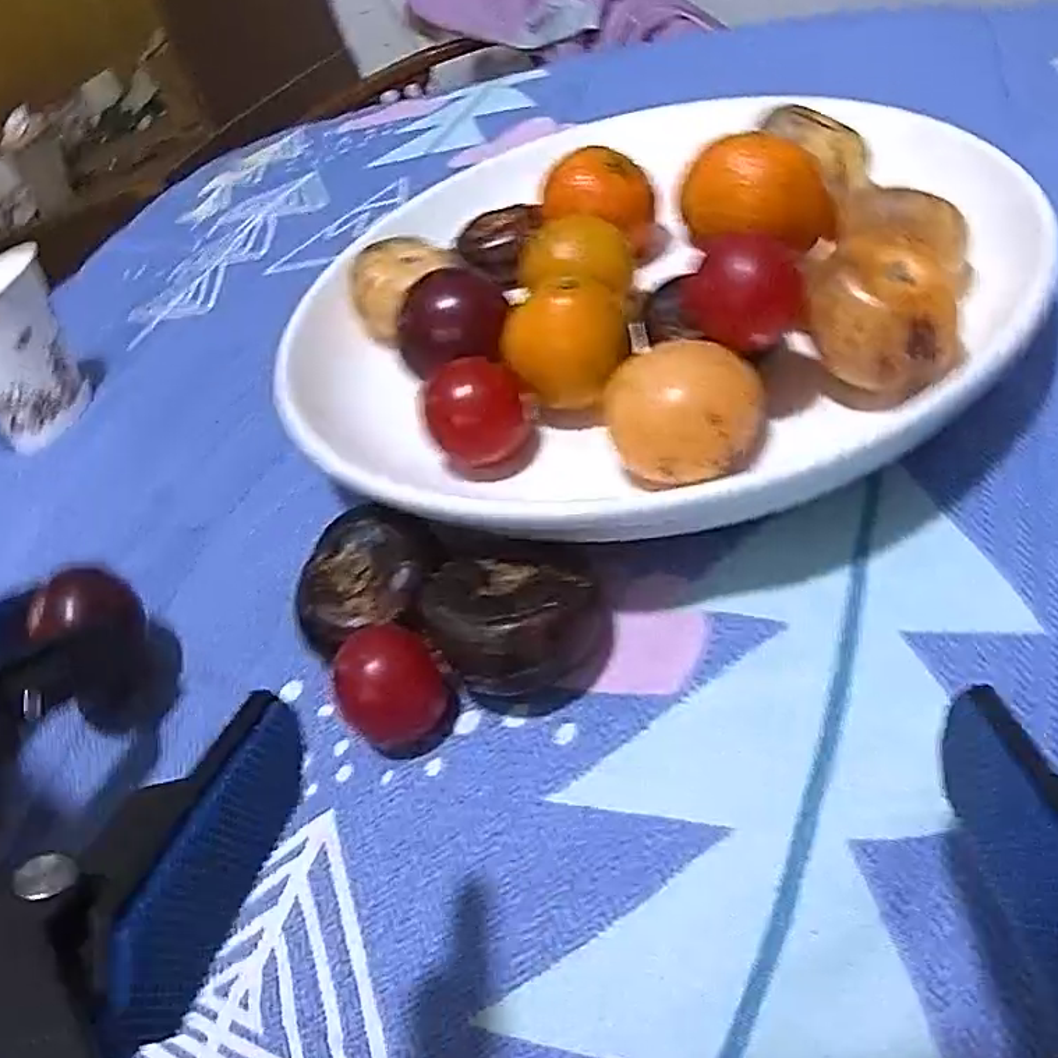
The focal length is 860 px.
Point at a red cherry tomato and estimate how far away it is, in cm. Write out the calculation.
Location: (477, 402)
Endpoints: (452, 361), (501, 461)
Apparent size = sqrt((501 - 452)^2 + (461 - 361)^2) = 111 px
True size: about 3.1 cm
Distance from the camera = focal length * true size / apparent size = 860 * 3.1 / 111 = 24.0 cm
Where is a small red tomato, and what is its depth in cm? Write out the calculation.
Location: (747, 289)
Endpoints: (719, 342), (778, 240)
Apparent size = sqrt((778 - 719)^2 + (342 - 240)^2) = 118 px
True size: about 3.0 cm
Distance from the camera = focal length * true size / apparent size = 860 * 3.0 / 118 = 21.9 cm
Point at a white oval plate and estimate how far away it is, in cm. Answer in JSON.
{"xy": [345, 389], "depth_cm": 26.9}
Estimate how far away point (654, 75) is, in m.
0.491
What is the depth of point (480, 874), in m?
0.161
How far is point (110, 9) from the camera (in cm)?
100.9
